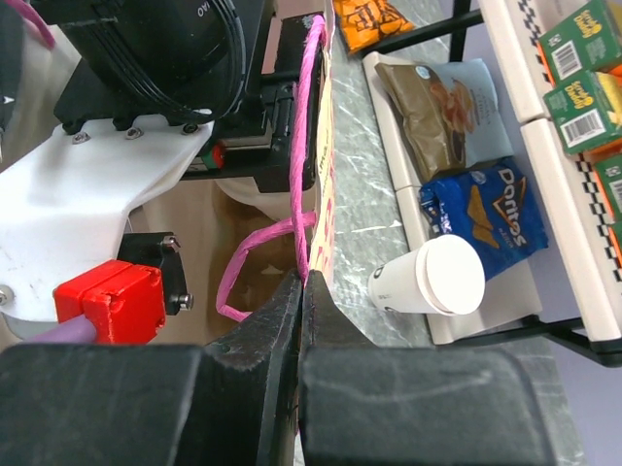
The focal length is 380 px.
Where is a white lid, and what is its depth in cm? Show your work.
Position in the image: (457, 281)
Opposite edges: (455, 236), (455, 313)
Apparent size = 313 - 236 = 77 px
Physical size ≈ 8.7 cm
Distance = focal length * physical size / apparent size = 380 * 8.7 / 77 = 42.9 cm
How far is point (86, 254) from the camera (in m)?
0.099
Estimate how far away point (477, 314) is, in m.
0.566
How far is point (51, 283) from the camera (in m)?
0.100
